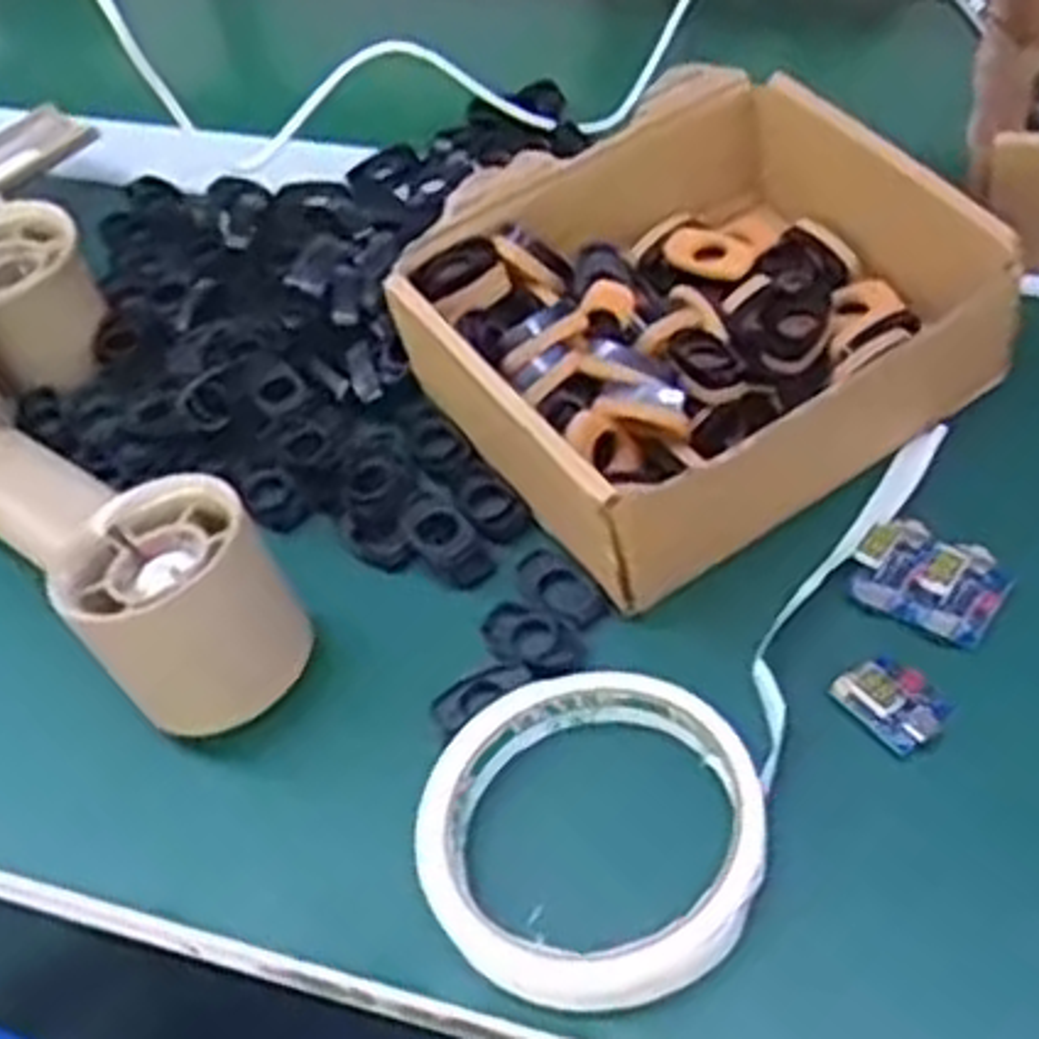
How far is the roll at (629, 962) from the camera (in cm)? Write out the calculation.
Endpoints: (414, 841), (769, 841)
Physical span ≈ 9.7 cm
Span in pixels = 769 - 414 = 355 px
Focal length ≈ 1390 px
Distance = focal length · physical span / span in pixels = 1390 · 9.7 / 355 = 38.0 cm
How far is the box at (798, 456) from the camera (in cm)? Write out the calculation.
Endpoints: (482, 457), (935, 172)
Physical span ≈ 18.5 cm
Span in pixels = √((935 - 482)² + (457 - 172)²) = 535 px
Distance = focal length · physical span / span in pixels = 1390 · 18.5 / 535 = 48.1 cm
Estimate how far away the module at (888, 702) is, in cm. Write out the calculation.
Endpoints: (853, 666), (935, 740)
Physical span ≈ 3.2 cm
Span in pixels = √((935 - 853)² + (740 - 666)²) = 110 px
Distance = focal length · physical span / span in pixels = 1390 · 3.2 / 110 = 40.4 cm
